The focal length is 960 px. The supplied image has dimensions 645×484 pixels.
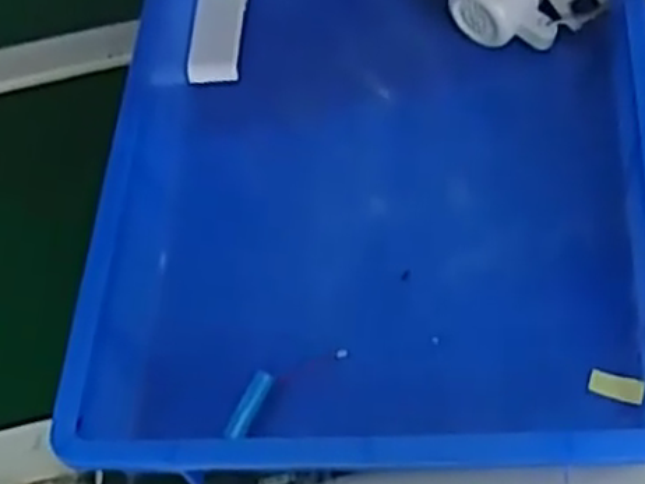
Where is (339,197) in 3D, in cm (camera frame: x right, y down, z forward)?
(1.3, -3.2, 69.1)

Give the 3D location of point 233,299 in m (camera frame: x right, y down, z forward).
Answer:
(-0.057, 0.038, 0.644)

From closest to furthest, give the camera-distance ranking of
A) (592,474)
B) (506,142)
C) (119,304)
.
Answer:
(592,474), (119,304), (506,142)

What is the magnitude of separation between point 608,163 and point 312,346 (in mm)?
250

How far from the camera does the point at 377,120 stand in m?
0.728

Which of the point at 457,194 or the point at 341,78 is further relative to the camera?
the point at 341,78

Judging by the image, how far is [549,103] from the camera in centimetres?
71.2

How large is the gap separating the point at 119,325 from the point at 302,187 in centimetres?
16.5

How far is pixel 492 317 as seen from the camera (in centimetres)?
62.8

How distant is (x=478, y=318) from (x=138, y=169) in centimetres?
24.8

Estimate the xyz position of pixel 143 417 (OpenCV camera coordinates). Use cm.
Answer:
(-11.1, 11.0, 61.3)

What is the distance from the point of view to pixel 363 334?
0.632m

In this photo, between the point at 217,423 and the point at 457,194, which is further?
the point at 457,194

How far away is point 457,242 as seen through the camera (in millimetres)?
662

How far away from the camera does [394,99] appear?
0.736 m

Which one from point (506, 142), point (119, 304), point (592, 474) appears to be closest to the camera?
point (592, 474)

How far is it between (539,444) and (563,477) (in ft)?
0.088

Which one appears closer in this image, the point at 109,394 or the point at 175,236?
the point at 109,394

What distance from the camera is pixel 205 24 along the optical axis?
2.582ft

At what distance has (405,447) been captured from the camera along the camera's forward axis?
23.56 inches

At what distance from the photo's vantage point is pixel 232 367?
619 millimetres

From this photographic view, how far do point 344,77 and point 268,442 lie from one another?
30.1 cm

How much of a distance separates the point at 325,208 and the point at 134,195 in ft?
0.423
